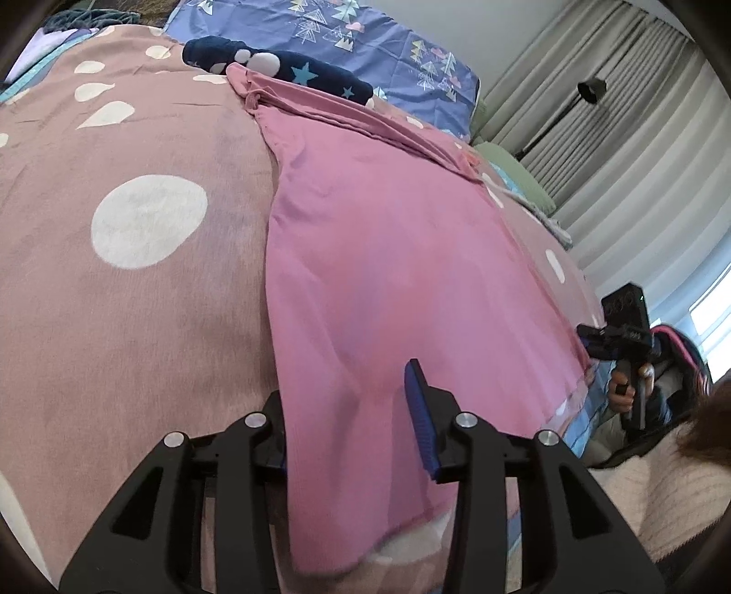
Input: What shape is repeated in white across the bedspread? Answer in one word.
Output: Dots
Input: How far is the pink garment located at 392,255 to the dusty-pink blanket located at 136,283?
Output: 15.1 cm.
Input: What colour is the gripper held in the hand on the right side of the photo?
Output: The gripper is black.
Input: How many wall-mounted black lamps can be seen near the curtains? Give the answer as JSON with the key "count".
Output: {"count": 1}
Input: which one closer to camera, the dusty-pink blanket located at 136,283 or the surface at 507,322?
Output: The dusty-pink blanket located at 136,283.
